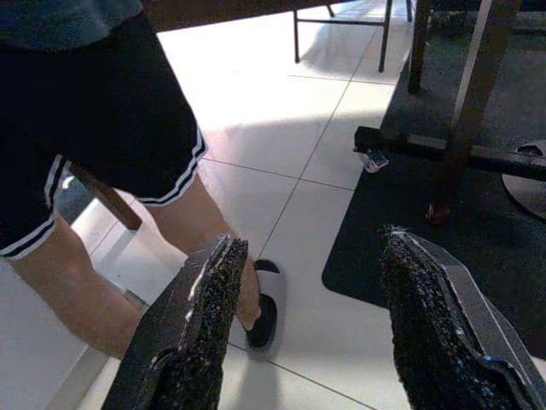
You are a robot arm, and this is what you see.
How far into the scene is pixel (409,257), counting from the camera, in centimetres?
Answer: About 9.0cm
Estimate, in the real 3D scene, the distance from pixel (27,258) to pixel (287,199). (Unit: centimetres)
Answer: About 70.3cm
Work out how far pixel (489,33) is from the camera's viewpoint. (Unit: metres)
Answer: About 0.518m
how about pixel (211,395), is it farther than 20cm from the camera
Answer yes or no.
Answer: No
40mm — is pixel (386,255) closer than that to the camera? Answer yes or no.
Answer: No
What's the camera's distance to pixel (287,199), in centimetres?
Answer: About 103.9cm
